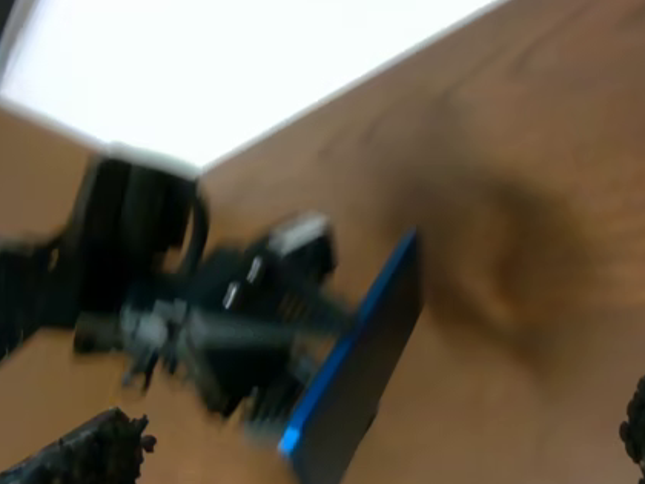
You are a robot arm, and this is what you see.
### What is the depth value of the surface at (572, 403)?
Looks like 319mm.

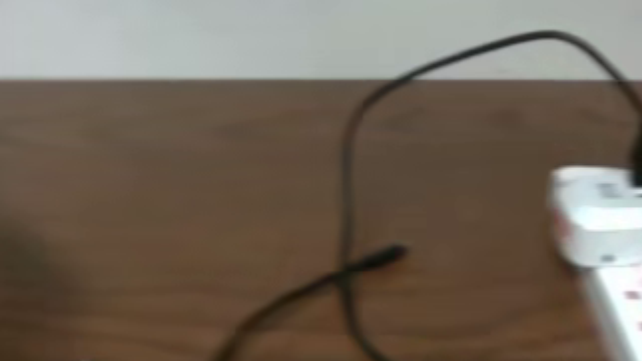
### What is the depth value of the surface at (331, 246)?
Looks like 401mm.

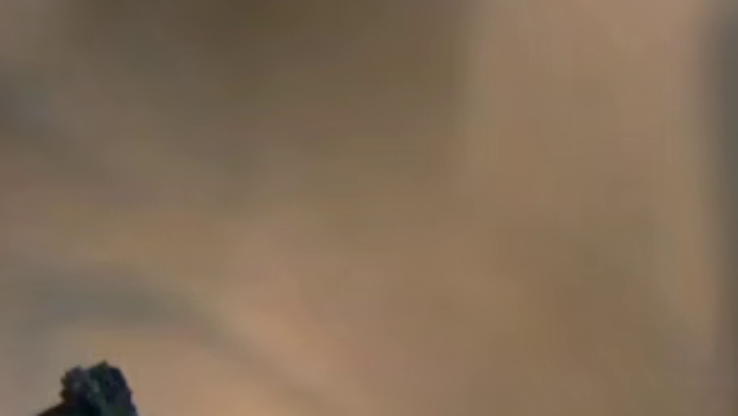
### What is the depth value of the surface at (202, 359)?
Looks like 268mm.

